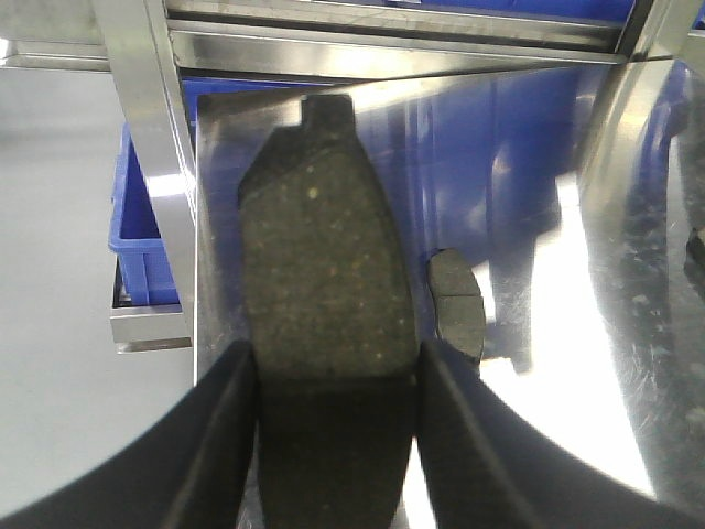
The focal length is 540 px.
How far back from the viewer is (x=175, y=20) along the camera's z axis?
0.57 meters

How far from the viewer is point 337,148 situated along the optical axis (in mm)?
106

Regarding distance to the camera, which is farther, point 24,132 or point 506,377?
point 24,132

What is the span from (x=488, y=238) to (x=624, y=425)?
0.558ft

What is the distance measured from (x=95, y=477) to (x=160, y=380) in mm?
1295

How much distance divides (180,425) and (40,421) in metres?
1.33

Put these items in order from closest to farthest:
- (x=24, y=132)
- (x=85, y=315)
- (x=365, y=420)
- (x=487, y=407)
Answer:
(x=487, y=407), (x=365, y=420), (x=85, y=315), (x=24, y=132)

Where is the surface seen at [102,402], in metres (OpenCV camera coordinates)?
(-0.529, 0.365, 1.230)

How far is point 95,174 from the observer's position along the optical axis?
1819mm

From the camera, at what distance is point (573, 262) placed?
1.425 ft

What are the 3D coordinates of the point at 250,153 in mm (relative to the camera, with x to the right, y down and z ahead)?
(-84, -83, 520)

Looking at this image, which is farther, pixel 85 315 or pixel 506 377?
pixel 85 315

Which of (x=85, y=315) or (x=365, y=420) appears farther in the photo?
(x=85, y=315)

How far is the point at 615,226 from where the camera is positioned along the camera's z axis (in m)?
0.47

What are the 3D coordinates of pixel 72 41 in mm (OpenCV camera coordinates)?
(-282, -212, 580)

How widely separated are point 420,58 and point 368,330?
0.58 metres

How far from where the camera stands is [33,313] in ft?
4.59

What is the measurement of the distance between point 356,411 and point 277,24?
22.93 inches

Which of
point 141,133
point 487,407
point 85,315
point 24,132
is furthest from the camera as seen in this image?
point 24,132

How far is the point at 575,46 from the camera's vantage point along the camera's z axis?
711mm

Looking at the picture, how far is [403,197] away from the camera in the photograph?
485 mm

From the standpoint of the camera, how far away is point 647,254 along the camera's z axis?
0.44 meters

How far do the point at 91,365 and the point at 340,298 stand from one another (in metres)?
1.35
